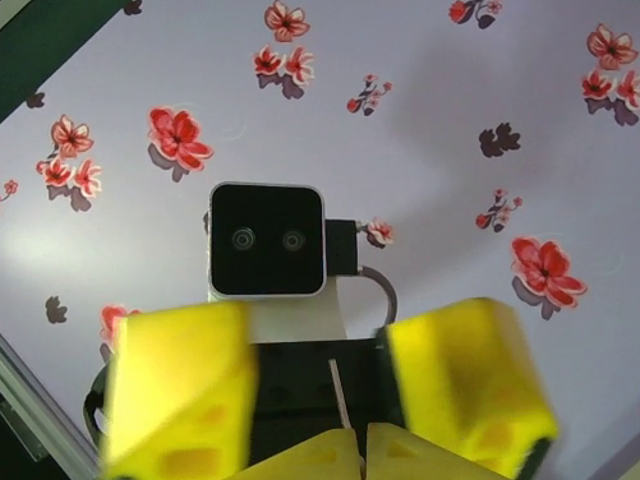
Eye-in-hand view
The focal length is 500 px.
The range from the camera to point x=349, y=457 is 0.076 meters.
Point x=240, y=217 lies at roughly 0.184 meters from the camera.
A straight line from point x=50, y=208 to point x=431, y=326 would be 0.785 meters long.
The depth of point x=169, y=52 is 0.770 meters.
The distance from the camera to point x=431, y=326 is 0.120 meters.
